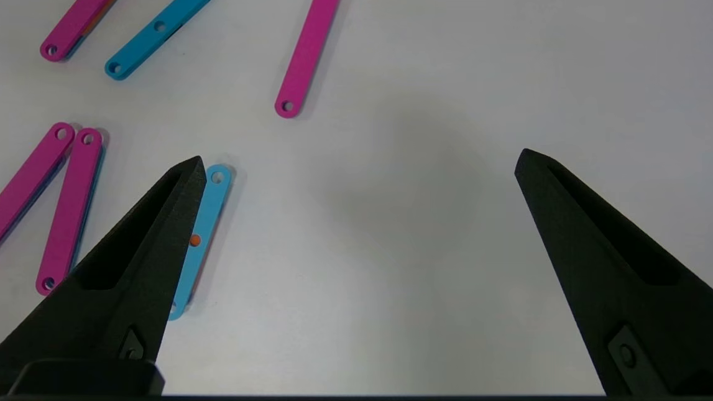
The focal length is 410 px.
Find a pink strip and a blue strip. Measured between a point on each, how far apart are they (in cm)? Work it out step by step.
Pink strip: at (306, 55), depth ≈ 32.5 cm
Blue strip: at (215, 194), depth ≈ 30.8 cm
Gap across the image ≈ 13.1 cm
Depth gap = 32.5 − 30.8 = 1.7 cm
Total distance = √(gap across the image² + depth gap²) = √(13.1² + 1.7²) = 13.2 cm
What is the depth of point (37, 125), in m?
0.33
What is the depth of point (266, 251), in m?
0.31
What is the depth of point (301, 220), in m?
0.32
